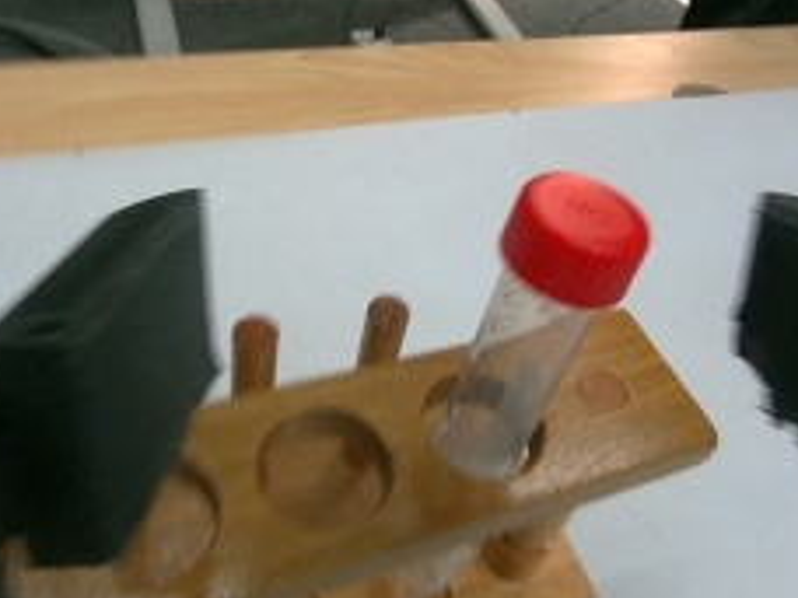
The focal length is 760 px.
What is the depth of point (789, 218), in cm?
9.1
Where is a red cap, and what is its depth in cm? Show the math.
Position in the image: (572, 243)
Edges: (516, 211), (635, 270)
Size in pixels = sqrt((635 - 516)^2 + (270 - 211)^2) = 133 px
Physical size ≈ 1.9 cm
Distance = focal length * physical size / size in pixels = 760 * 1.9 / 133 = 10.9 cm
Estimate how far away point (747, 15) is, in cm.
147.2
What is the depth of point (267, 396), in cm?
13.4
